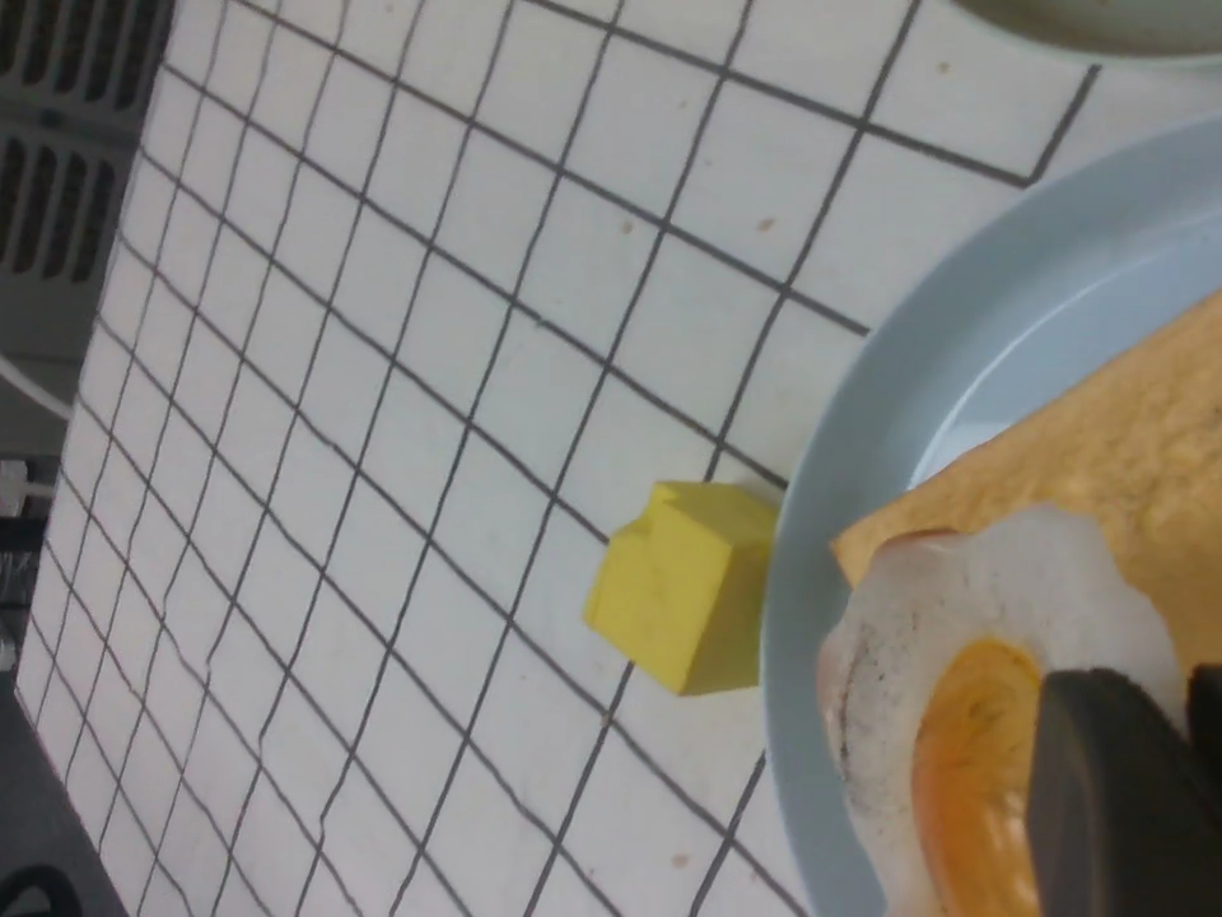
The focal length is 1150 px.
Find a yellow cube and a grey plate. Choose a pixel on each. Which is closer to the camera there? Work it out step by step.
Yellow cube: at (674, 606), depth ≈ 24.9 cm
Grey plate: at (1125, 237), depth ≈ 21.7 cm
Comparison: 21.7 < 24.9
Closer: grey plate
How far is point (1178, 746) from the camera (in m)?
0.095
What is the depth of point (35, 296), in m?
0.607
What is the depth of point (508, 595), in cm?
34.1
